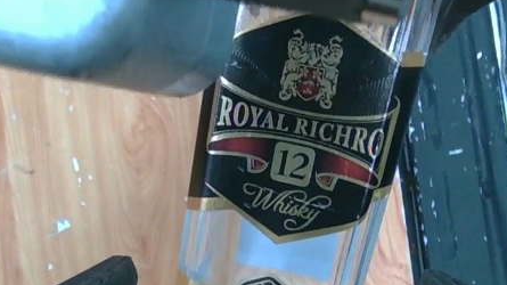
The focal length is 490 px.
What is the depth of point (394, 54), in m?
0.131
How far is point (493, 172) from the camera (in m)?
0.312
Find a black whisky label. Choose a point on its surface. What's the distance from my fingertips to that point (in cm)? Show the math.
Where the fingertips would meet: pixel (275, 262), depth ≈ 14.9 cm
Black whisky label: pixel (303, 110), depth ≈ 13.6 cm
Forward = object depth - fingertip depth = 13.6 - 14.9 = -1.3 cm
Right of the fingertips ≈ 0.8 cm
Down from the fingertips ≈ -4.4 cm
Total distance = sqrt(forward^2 + right^2 + down^2) = sqrt((-1.3)^2 + 0.8^2 + (-4.4)^2) = 4.7 cm
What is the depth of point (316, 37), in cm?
13.1
